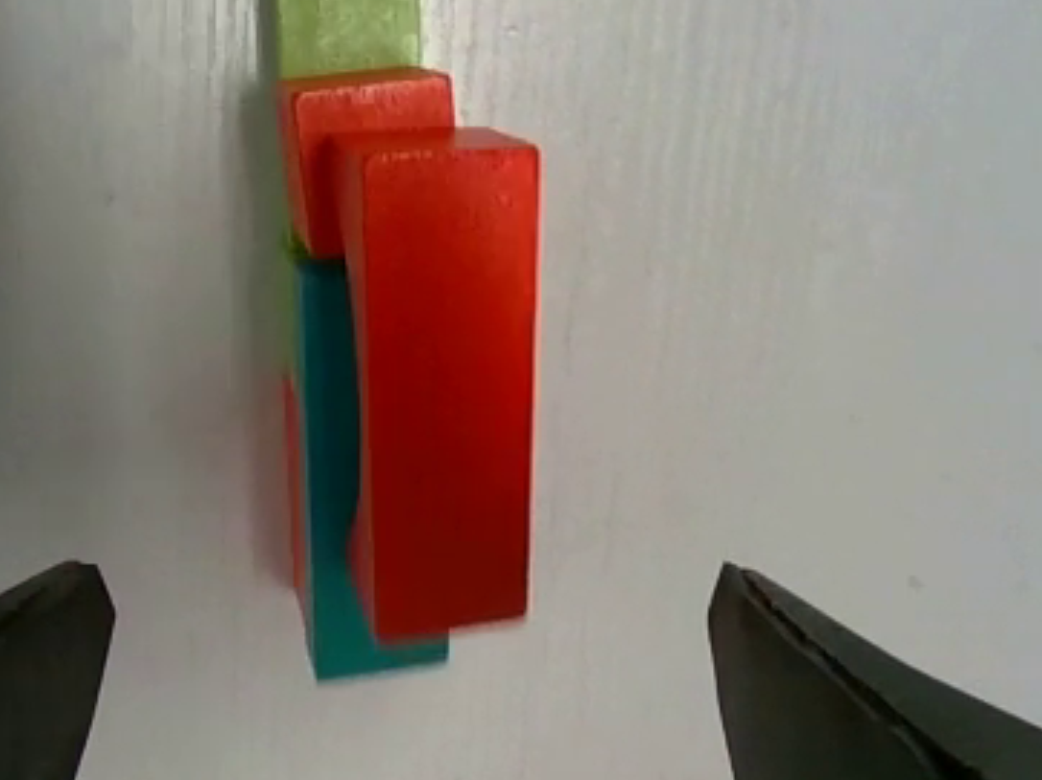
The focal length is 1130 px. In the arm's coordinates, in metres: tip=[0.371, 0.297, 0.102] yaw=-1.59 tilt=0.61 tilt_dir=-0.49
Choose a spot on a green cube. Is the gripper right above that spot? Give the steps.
Green cube: at (349, 4)
Where the gripper would land: (369, 526)
Gap right in the image ≈ 0.009 m
Gap up in the image ≈ 0.075 m
Image right, in the arm's axes = (cos(yaw), sin(yaw)) = (cos(-1.59), sin(-1.59)) = (-0.019, -1.000)
Image up, in the arm's axes = (-sin(yaw), cos(yaw)) = (1.000, -0.019)
Move = gap right × image right + gap up × image up = 0.009 × (-0.019, -1.000) + 0.075 × (1.000, -0.019) = (0.075, -0.010) m
Target = tip + move = (0.371, 0.297) + (0.075, -0.010) = (0.446, 0.287) m
Distance to move = √(0.075² + (-0.010)²) = 0.076 m
Lined up (within 0.02 m)? 0.076 ≥ 0.02, so no
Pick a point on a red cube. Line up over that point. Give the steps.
Red cube: at (375, 102)
Where the gripper would land: (369, 526)
Gap right in the image ≈ 0.007 m
Gap up in the image ≈ 0.060 m
Image right, in the arm's axes = (cos(yaw), sin(yaw)) = (cos(-1.59), sin(-1.59)) = (-0.019, -1.000)
Image up, in the arm's axes = (-sin(yaw), cos(yaw)) = (1.000, -0.019)
Move = gap right × image right + gap up × image up = 0.007 × (-0.019, -1.000) + 0.060 × (1.000, -0.019) = (0.060, -0.008) m
Target = tip + move = (0.371, 0.297) + (0.060, -0.008) = (0.431, 0.289) m
Distance to move = √(0.060² + (-0.008)²) = 0.061 m
Lined up to begin with (within 0.02 m)? 0.061 ≥ 0.02, so no
